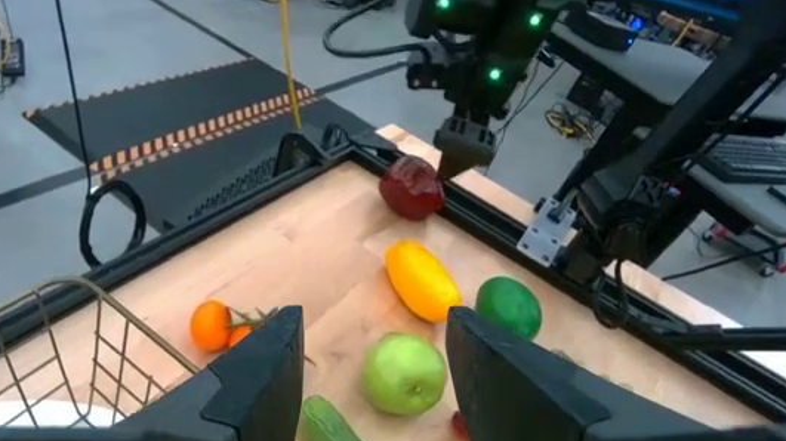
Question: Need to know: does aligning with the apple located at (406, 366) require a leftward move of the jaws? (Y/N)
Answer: N.

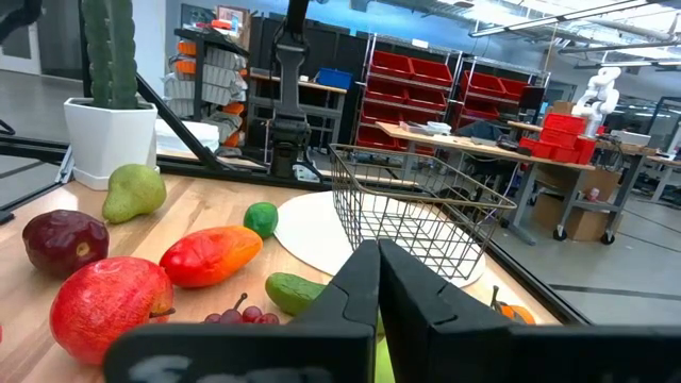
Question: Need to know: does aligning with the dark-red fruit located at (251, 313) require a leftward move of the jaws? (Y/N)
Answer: Y.

